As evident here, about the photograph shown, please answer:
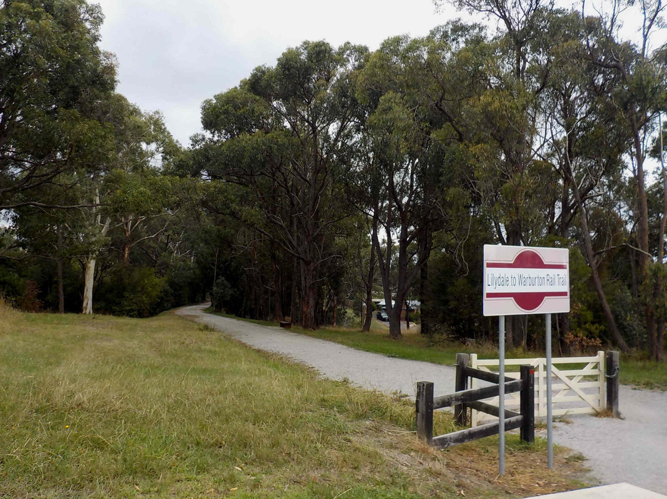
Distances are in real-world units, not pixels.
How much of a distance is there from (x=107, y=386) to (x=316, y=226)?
2050cm

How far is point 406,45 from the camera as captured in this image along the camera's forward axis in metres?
18.1

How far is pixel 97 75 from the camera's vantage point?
18891mm

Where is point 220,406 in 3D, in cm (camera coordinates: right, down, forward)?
(-137, 190, 598)

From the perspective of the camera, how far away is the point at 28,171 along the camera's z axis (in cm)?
2080

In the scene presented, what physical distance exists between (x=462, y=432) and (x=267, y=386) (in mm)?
3050

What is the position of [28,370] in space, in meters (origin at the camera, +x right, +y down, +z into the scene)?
(-4.76, 1.89, 7.66)

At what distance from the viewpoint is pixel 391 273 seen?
48.3 m

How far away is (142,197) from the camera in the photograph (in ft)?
57.1

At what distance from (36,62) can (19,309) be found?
13.4 m

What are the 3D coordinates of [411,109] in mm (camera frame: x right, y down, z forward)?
(2903, -5198, 18266)

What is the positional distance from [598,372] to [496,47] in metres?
12.8

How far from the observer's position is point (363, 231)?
30516 mm

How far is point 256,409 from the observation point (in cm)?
589

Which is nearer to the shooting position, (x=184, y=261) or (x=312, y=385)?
(x=312, y=385)

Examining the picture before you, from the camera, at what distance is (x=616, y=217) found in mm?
23562

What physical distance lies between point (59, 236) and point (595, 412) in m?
27.6

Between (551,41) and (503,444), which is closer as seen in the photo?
(503,444)

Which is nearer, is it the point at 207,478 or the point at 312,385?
the point at 207,478

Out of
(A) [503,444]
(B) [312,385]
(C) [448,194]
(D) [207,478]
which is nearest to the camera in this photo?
(D) [207,478]

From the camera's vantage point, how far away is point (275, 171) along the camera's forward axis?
2558 centimetres

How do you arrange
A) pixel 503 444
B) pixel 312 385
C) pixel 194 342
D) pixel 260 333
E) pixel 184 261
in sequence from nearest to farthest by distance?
pixel 503 444 < pixel 312 385 < pixel 194 342 < pixel 260 333 < pixel 184 261

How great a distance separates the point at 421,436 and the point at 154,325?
1773 centimetres
